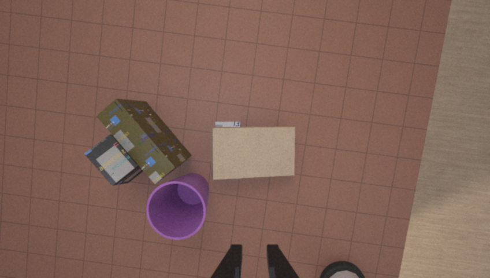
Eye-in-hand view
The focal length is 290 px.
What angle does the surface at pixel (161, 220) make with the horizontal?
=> 84 degrees
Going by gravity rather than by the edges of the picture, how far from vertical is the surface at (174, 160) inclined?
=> 0 degrees
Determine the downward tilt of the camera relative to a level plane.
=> 84 degrees
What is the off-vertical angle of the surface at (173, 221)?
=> 6 degrees
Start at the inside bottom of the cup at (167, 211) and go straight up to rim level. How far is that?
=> 12 cm
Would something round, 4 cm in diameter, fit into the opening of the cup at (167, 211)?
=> Yes
